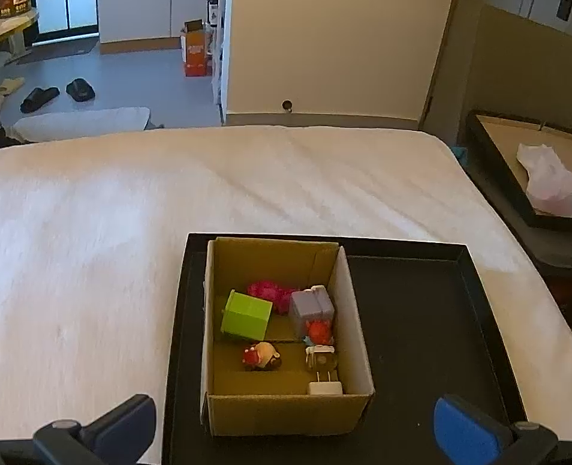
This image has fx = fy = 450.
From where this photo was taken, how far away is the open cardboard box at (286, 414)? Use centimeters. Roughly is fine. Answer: 36
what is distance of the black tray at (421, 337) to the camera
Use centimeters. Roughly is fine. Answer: 52
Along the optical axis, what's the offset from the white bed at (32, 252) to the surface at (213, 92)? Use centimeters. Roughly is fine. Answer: 150
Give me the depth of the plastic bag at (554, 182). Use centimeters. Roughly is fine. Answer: 76
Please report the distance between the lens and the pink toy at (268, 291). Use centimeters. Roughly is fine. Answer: 49
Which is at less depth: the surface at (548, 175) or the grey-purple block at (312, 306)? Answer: grey-purple block at (312, 306)
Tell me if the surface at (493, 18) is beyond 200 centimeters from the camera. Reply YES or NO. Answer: NO.
